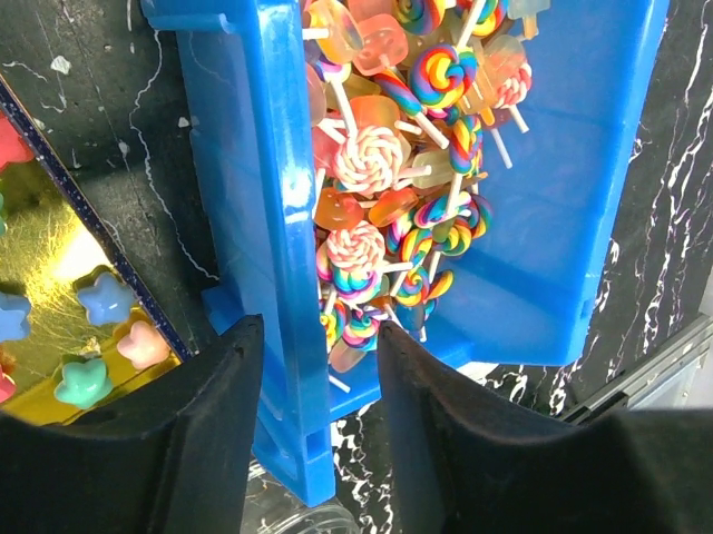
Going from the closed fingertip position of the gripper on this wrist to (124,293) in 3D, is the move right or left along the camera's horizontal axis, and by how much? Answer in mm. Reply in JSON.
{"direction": "left", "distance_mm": 87}

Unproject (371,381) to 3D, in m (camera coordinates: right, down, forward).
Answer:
(0.008, 0.062, 0.260)

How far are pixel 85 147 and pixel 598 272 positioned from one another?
0.729 ft

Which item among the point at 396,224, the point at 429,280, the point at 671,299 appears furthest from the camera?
the point at 671,299

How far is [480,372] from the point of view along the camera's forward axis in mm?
408

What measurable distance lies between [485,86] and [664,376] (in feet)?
2.12

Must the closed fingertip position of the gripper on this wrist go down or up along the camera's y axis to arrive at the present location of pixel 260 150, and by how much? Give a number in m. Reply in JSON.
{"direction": "up", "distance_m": 0.046}

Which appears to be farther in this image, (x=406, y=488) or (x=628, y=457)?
(x=406, y=488)

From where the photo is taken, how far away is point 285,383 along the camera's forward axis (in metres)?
0.15

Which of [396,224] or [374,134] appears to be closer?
[374,134]

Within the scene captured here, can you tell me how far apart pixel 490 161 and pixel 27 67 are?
0.20 m

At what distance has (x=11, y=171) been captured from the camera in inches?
6.55

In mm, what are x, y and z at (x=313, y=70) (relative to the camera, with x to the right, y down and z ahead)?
(-14, -61, 150)

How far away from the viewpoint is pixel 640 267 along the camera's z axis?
0.50m

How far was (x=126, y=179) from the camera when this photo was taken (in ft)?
0.65

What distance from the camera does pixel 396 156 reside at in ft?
0.57

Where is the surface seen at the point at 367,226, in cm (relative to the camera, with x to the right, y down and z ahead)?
(0.4, -1.7, 20.8)

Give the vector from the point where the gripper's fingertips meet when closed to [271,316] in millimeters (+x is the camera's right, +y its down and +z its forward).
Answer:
(-18, -2, 19)

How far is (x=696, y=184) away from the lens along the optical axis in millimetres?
497

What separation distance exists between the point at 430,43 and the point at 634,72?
0.07 meters

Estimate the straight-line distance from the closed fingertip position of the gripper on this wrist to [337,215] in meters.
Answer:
0.06

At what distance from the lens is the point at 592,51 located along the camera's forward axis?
0.605 feet

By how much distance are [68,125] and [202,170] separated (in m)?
0.05

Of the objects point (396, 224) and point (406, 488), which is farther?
point (396, 224)

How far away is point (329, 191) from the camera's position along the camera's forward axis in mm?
195

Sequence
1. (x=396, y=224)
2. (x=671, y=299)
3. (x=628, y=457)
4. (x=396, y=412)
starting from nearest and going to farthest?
(x=628, y=457), (x=396, y=412), (x=396, y=224), (x=671, y=299)

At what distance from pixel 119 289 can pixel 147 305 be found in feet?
0.04
